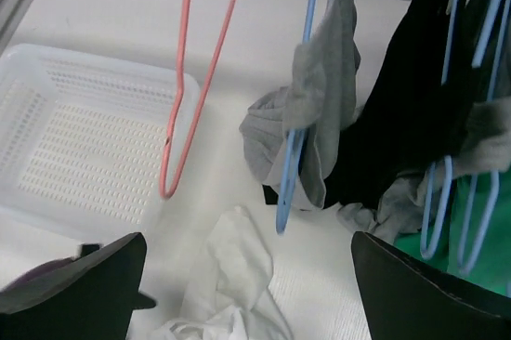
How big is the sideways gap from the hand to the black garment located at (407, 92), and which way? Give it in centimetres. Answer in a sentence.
Seen from the wrist camera, the black garment located at (407, 92) is offset from the fingertips by 14.8 cm right.

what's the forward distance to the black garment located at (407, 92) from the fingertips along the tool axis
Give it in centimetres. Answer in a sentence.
The approach-axis offset between the TCP and the black garment located at (407, 92) is 21.0 cm.

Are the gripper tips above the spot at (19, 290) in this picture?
Yes.

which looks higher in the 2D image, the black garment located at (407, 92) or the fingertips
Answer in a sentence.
The black garment located at (407, 92) is higher in the 2D image.

